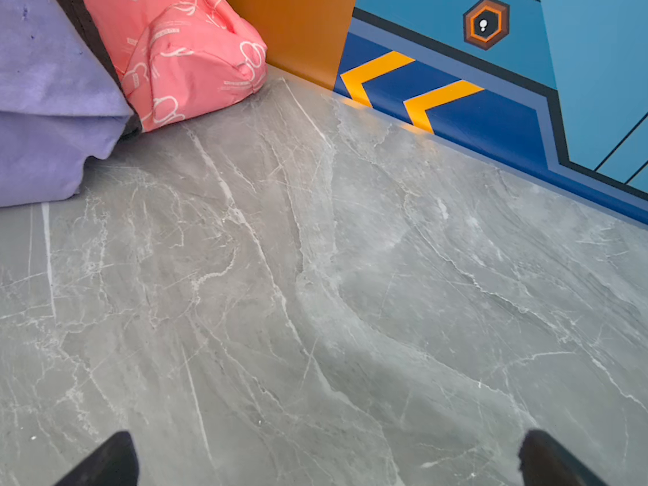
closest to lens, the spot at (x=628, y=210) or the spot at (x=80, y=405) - the spot at (x=80, y=405)
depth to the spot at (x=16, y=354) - 0.23 m
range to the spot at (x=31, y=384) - 0.22 m
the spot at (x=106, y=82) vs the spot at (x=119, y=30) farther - the spot at (x=119, y=30)
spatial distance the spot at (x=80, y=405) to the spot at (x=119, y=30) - 0.32 m
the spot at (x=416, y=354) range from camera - 0.28 m
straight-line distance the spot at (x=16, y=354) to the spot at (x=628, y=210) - 0.61 m
